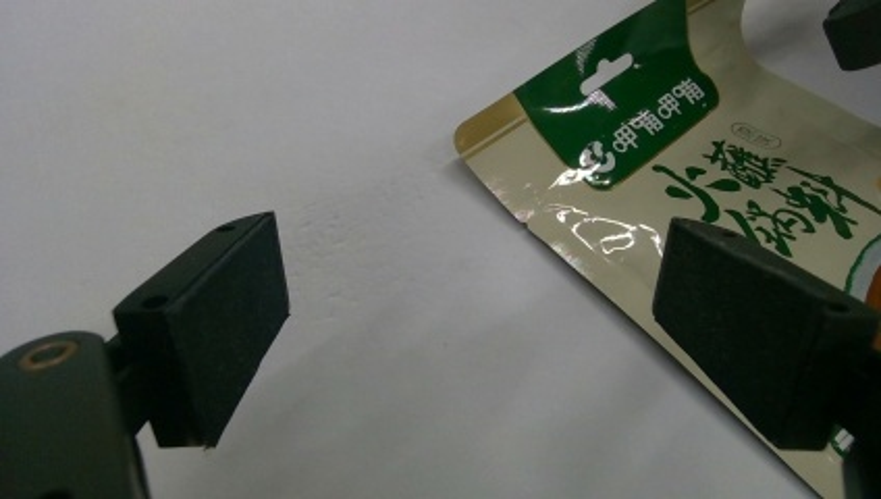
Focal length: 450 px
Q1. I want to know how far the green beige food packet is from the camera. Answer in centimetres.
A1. 16.6

